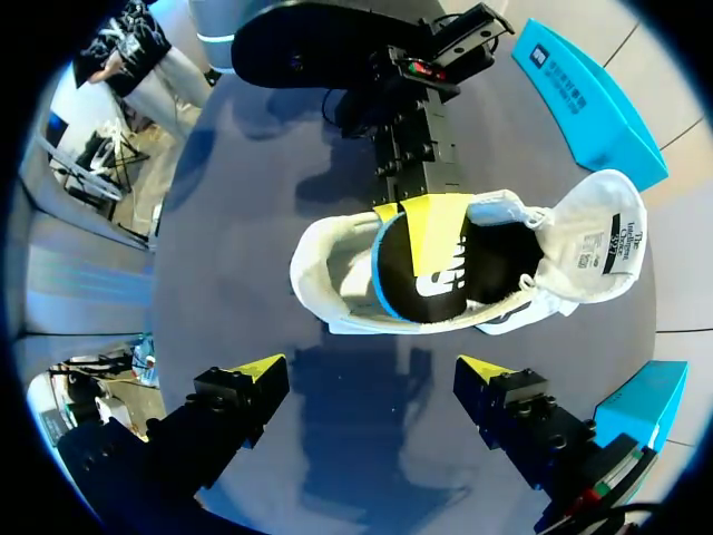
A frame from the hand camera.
Prompt: Estimate depth: the black insole @ column 451, row 284.
Response: 11.3 cm

Prompt: Distance from the point at column 306, row 152 to the black insole @ column 451, row 284?
Response: 22.1 cm

Prompt: Compute the depth of the point at column 525, row 356 in camera coordinates.
Response: 20.9 cm

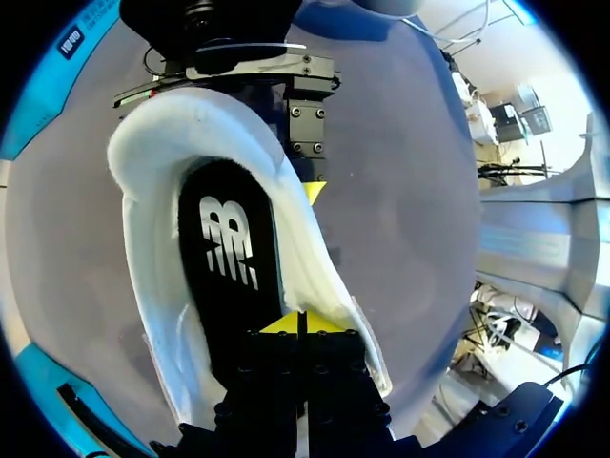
Prompt: Estimate depth: the black insole @ column 229, row 248.
Response: 11.4 cm

Prompt: Distance from the black insole @ column 229, row 248 to the point at column 398, row 307?
Response: 18.6 cm

Prompt: Compute the depth of the point at column 443, row 196 in camera coordinates.
Response: 20.4 cm

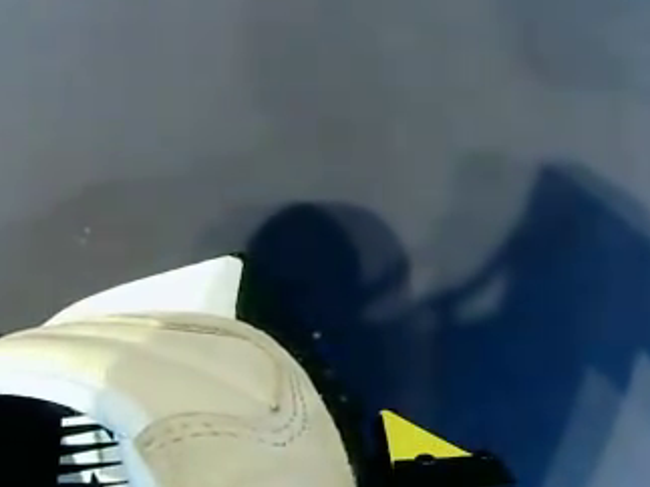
Prompt: Estimate depth: the point at column 290, row 47.
Response: 17.7 cm

Prompt: Distance from the point at column 413, row 359 to the point at column 457, row 403?
Response: 3.1 cm

Prompt: Compute the depth of the point at column 457, row 403 in camera coordinates.
Response: 17.3 cm

